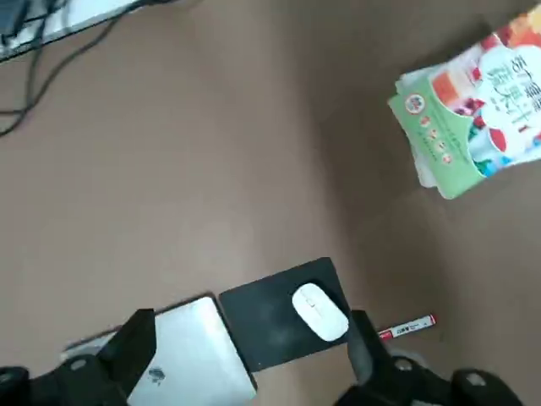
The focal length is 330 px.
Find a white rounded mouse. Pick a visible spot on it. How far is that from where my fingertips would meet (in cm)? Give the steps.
Where the fingertips would meet: pixel (254, 314), depth ≈ 15.6 cm
White rounded mouse: pixel (316, 309), depth ≈ 54.8 cm
Ahead = object depth - fingertip depth = 54.8 - 15.6 = 39.2 cm
Right of the fingertips ≈ 8.3 cm
Down from the fingertips ≈ 11.9 cm
Distance = √(ahead² + right² + down²) = √(39.2² + 8.3² + 11.9²) = 41.8 cm
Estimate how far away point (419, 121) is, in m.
0.490
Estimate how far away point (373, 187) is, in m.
0.542
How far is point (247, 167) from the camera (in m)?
0.542
